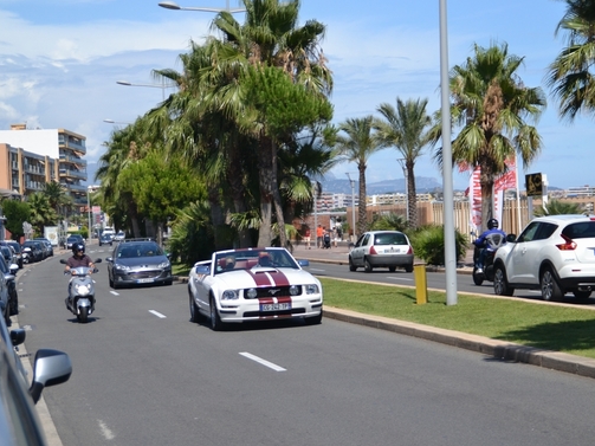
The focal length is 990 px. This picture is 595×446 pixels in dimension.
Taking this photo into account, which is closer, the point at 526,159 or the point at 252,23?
the point at 252,23

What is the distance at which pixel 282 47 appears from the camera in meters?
31.9

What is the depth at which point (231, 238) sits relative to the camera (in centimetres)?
3771

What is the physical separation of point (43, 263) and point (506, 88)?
45507mm

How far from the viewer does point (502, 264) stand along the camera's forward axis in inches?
839

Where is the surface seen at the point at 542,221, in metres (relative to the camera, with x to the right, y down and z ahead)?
(4.87, -0.02, 19.78)

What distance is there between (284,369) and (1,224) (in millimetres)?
50353

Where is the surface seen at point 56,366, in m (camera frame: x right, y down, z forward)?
(-0.97, 0.58, 4.00)

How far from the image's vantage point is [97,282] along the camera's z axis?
131ft

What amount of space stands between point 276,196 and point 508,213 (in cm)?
2406

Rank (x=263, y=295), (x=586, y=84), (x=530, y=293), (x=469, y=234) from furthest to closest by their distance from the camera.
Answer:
(x=469, y=234)
(x=586, y=84)
(x=530, y=293)
(x=263, y=295)

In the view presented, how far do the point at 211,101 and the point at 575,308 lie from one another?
60.4ft

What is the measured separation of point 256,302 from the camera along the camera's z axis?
1711 cm

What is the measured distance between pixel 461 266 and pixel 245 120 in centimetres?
1171

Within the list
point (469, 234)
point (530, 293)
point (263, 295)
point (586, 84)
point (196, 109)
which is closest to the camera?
point (263, 295)

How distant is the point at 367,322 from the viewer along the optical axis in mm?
17359

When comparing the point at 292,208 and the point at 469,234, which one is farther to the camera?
the point at 469,234

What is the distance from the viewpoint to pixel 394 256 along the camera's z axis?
37.5m

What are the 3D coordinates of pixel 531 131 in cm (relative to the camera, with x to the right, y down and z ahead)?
(892, -347, 3793)

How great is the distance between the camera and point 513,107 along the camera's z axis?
3782cm

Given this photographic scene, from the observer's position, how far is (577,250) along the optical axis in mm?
18489

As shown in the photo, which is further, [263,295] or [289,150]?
[289,150]

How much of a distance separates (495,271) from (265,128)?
1134cm
